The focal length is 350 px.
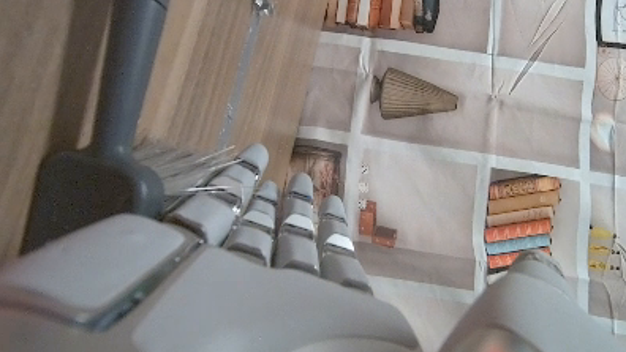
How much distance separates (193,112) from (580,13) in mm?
636

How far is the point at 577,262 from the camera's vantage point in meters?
0.49

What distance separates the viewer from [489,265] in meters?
0.49

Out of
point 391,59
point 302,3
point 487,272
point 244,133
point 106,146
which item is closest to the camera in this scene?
point 106,146

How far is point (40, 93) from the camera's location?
4.40 inches

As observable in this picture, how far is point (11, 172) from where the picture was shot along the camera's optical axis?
10.7cm

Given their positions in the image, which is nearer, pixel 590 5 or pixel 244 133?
pixel 244 133

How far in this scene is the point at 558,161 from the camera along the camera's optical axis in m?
0.51

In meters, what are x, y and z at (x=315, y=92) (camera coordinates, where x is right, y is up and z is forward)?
(0.006, 0.120, 0.550)

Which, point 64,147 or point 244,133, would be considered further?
point 244,133

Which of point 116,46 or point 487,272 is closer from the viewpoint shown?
point 116,46

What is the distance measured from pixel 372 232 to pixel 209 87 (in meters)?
0.35

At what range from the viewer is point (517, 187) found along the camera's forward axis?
50.8cm

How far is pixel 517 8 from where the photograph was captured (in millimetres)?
546

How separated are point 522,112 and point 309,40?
342mm

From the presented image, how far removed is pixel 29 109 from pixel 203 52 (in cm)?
10.7

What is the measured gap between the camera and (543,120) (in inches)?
20.43

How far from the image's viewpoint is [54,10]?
11.1cm

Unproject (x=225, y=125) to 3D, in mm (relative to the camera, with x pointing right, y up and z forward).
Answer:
(-61, 33, 256)

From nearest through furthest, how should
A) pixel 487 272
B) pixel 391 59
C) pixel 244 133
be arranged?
pixel 244 133, pixel 487 272, pixel 391 59

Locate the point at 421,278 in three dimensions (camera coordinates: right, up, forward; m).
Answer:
(0.160, -0.139, 0.499)

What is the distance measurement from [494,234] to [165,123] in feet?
1.58

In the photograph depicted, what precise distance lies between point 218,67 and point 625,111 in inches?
24.33
